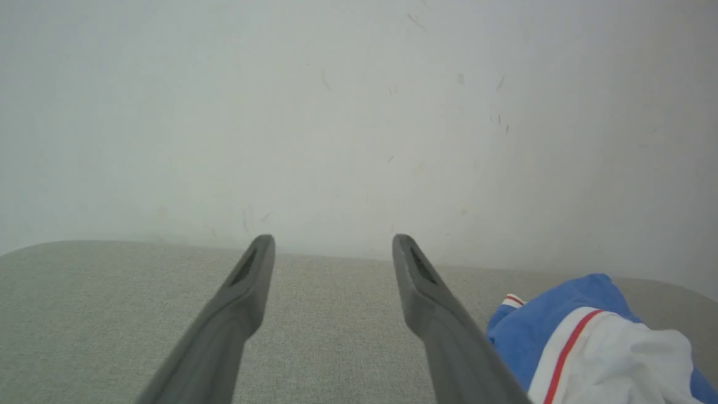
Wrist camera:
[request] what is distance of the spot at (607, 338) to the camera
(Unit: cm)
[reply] About 21.4 cm.
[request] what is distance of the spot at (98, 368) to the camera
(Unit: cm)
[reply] About 21.8 cm.
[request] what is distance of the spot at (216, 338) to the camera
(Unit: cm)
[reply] About 6.5 cm.
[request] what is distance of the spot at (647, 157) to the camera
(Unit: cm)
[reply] About 55.4 cm.
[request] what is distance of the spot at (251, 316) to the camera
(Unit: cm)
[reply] About 8.0 cm.
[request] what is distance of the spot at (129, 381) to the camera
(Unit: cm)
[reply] About 21.3 cm.
